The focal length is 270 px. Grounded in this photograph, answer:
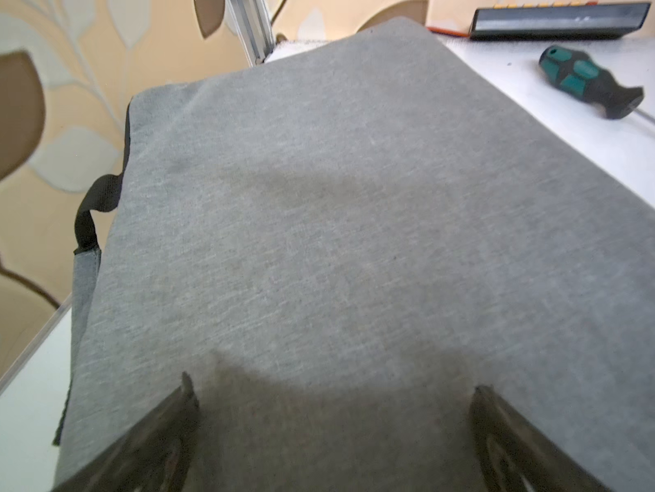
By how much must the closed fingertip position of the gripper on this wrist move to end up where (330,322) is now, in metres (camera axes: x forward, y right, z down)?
(0.021, -0.001, -0.020)

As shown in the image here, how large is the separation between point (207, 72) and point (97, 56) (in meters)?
0.133

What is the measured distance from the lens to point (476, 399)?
0.089 meters

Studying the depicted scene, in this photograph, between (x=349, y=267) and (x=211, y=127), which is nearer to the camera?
(x=349, y=267)

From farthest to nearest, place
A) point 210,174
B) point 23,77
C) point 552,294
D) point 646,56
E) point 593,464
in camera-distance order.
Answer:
point 646,56 → point 23,77 → point 210,174 → point 552,294 → point 593,464

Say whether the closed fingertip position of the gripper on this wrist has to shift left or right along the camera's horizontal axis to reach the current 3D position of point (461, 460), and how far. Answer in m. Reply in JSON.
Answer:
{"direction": "right", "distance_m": 0.042}

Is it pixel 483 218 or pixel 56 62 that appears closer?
pixel 483 218

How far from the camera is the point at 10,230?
0.675ft

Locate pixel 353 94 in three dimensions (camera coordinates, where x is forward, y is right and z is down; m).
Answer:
(0.208, 0.020, -0.108)

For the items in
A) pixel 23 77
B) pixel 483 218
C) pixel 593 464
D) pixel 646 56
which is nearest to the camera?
pixel 593 464

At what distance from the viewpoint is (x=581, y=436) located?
8.9cm

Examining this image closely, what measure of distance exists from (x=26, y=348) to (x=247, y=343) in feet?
0.718

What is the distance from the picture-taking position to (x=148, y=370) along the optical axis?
0.385ft

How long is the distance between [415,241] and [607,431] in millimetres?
88

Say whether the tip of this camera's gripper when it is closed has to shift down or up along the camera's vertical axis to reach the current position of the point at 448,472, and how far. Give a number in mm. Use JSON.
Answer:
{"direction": "down", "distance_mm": 19}

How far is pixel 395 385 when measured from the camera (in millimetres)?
104

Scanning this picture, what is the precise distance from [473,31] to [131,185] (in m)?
0.364

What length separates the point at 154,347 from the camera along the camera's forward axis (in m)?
0.121

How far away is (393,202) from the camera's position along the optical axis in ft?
0.468

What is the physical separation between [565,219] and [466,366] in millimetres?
83

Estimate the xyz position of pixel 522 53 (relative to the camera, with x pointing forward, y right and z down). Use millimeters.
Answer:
(279, 203, -188)

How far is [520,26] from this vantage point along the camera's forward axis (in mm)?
281

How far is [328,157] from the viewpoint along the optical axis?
169mm

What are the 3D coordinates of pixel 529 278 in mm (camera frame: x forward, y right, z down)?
(113, 85, 13)

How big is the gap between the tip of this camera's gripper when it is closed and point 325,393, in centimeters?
1.1

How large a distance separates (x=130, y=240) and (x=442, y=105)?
8.19 inches

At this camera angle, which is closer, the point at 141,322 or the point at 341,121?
the point at 141,322
